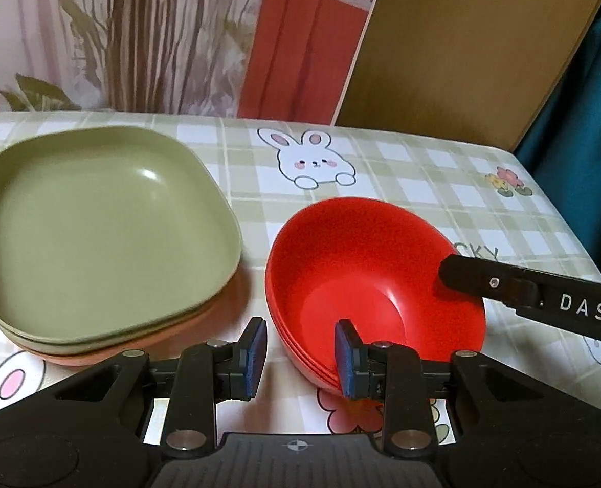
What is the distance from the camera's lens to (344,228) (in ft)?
0.691

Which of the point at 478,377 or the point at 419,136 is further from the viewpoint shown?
the point at 419,136

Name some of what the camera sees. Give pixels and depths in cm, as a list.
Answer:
- table [408,177]: 33.3 cm

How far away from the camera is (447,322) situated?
7.56 inches

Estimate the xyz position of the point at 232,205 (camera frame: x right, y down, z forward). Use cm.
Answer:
(-4.6, -2.6, 25.4)

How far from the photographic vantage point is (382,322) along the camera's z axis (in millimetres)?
206

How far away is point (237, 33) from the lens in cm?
29.7

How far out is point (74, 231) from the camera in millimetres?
184

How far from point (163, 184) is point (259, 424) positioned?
15.4 cm

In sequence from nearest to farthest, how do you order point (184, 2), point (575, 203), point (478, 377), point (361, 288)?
1. point (478, 377)
2. point (361, 288)
3. point (184, 2)
4. point (575, 203)

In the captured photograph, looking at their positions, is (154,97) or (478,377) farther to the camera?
(154,97)

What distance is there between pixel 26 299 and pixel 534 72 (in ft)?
1.765

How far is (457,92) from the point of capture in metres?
0.396

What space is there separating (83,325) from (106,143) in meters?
0.121

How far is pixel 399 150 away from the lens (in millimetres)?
365

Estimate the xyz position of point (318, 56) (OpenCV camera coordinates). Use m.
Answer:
(0.018, -0.176, 0.328)

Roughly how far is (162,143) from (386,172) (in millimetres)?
194

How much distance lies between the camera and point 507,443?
0.053 m
